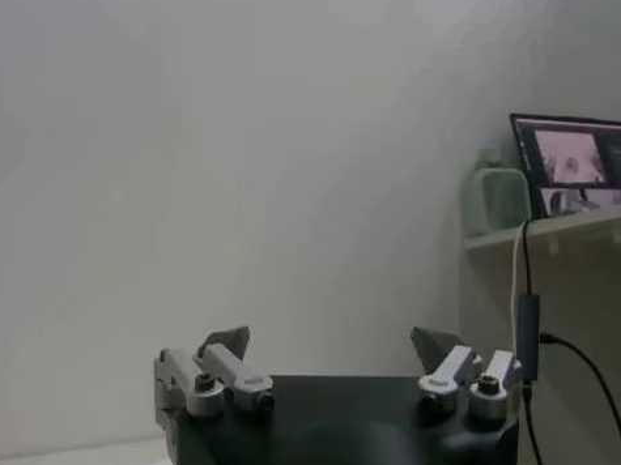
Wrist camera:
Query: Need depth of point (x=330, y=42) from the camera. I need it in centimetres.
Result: 82.5 cm
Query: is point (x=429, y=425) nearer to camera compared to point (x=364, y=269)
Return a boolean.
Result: true
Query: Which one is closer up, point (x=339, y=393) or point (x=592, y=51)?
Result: point (x=339, y=393)
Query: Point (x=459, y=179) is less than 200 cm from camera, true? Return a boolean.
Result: true
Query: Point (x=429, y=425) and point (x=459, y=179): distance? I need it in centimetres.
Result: 80.2 cm
